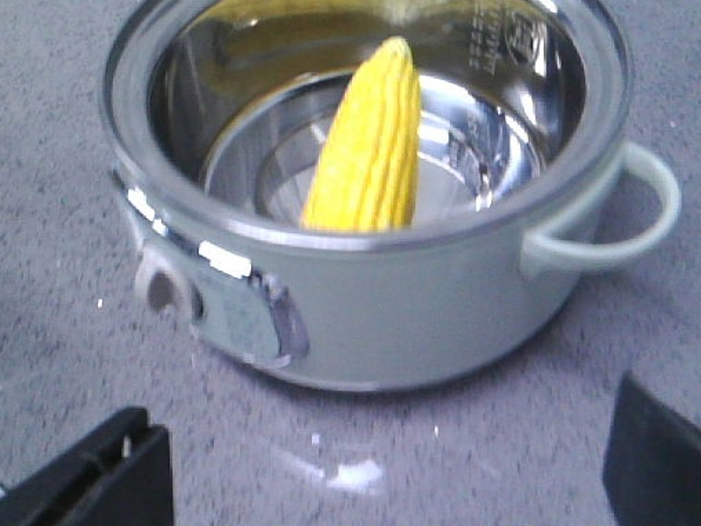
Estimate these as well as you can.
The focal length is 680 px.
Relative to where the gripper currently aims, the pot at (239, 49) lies 7.9 cm left and 5.0 cm up.
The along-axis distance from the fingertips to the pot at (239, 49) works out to 30.1 cm.
